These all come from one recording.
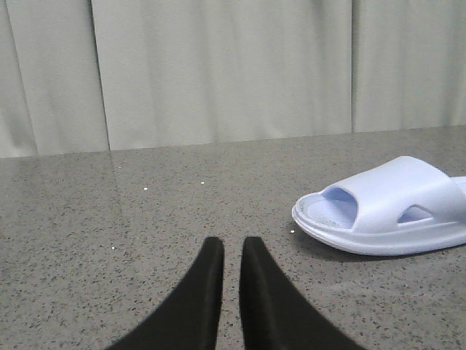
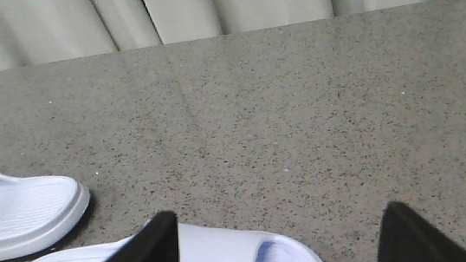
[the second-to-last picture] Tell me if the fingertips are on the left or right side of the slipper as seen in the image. Left
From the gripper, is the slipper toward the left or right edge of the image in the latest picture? Left
